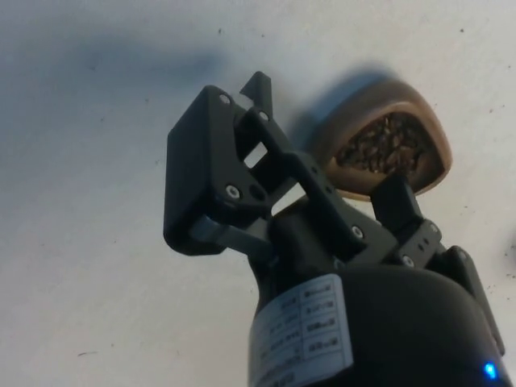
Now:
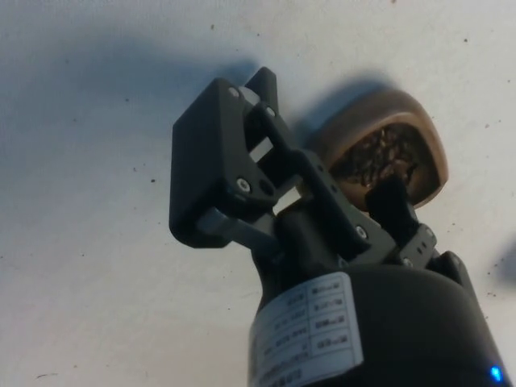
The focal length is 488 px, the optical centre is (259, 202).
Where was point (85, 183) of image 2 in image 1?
[111, 176]
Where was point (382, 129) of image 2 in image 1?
[385, 117]
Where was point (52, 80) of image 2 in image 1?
[78, 84]
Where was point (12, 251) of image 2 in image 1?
[50, 239]
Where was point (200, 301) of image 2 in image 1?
[223, 283]
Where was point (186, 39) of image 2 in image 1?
[196, 42]
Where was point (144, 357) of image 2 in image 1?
[174, 336]
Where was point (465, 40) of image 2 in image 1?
[461, 30]
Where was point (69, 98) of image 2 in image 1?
[94, 100]
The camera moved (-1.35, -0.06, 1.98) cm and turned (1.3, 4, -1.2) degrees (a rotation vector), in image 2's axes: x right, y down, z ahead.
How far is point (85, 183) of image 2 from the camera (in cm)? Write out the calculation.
Match in image 1: (111, 176)
Lens distortion: small
With the camera's turn undone = (111, 176) rotated by (-1.3, -4, 1.2) degrees = (74, 183)
Shift in x = 74 - 85 = -11 px
Pixels from centre = 74 - 259 = -185 px
Depth = (focal length * move right - pixels from centre * move ahead) / shift = (488 * (-1.35) - (-185) * 1.98) / (-11) = (-658.8 - (-366.3)) / (-11) = -292.5 / (-11) = 26.6 cm
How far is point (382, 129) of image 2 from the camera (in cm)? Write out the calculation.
Match in image 1: (385, 117)
Lens distortion: small
With the camera's turn undone = (385, 117) rotated by (-1.3, -4, 1.2) degrees = (350, 132)
Shift in x = 350 - 382 = -32 px
Pixels from centre = 350 - 259 = 91 px
Depth = (focal length * move right - pixels from centre * move ahead) / shift = (488 * (-1.35) - 91 * 1.98) / (-32) = (-658.8 - 180.18) / (-32) = -838.98 / (-32) = 26.2 cm
